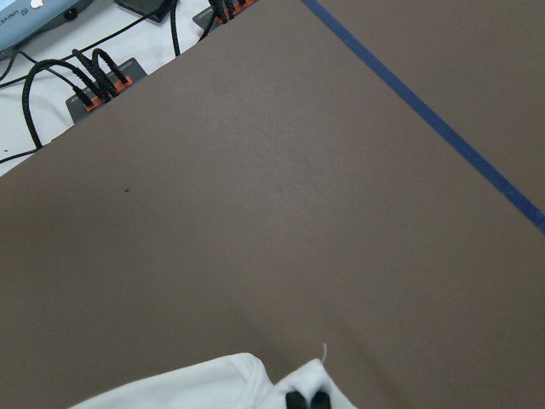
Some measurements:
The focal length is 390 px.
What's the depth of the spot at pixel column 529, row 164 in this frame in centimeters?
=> 27.2 centimeters
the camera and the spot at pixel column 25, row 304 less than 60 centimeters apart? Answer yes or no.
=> Yes
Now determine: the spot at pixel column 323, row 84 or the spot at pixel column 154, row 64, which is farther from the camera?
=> The spot at pixel column 154, row 64
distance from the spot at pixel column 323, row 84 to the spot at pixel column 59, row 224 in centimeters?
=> 23.0 centimeters
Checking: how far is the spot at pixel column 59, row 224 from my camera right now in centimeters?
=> 29.8 centimeters
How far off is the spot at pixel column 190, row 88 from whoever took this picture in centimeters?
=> 32.5 centimeters
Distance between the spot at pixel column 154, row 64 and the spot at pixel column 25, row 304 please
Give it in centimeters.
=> 29.9 centimeters
